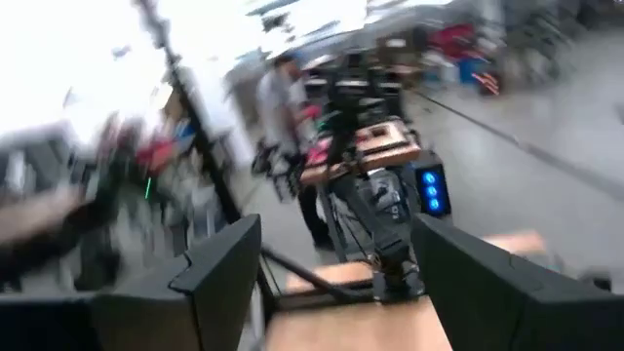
Of pixel 325,278 and pixel 465,108, nearest the camera position is pixel 325,278.
The distance between the camera and pixel 484,189 comes out to 2.89 m.
Between pixel 561,328 and pixel 69,178, the nearer to the camera turns out to be pixel 561,328.
